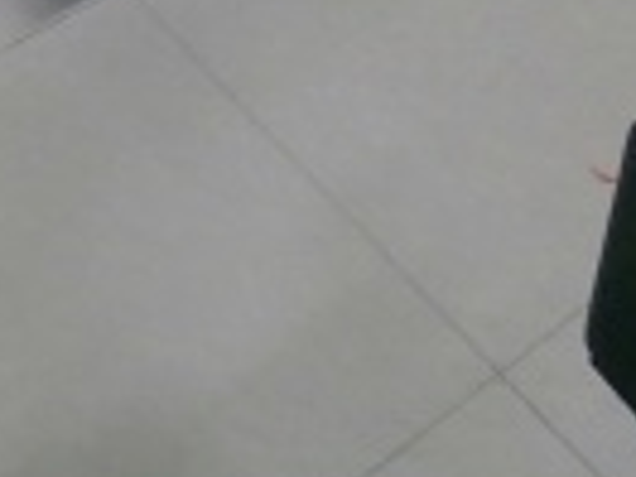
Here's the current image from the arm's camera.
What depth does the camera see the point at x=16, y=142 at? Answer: 163 mm
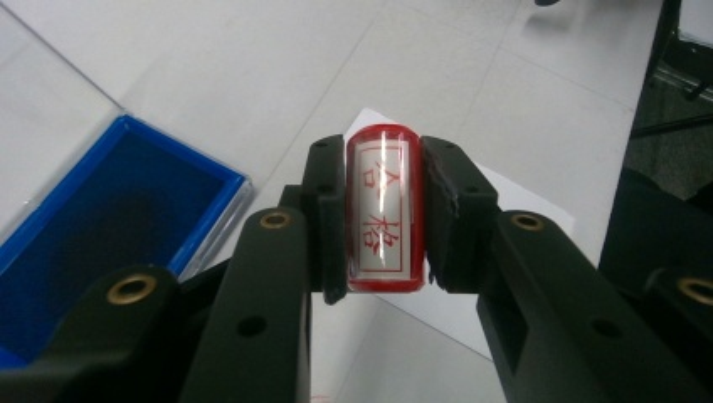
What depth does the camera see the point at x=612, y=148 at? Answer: 246 mm
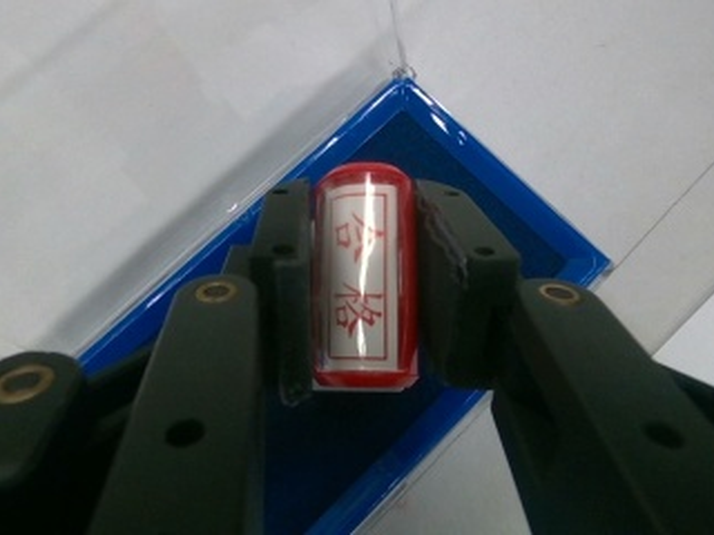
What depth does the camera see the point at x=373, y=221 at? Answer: 103 mm
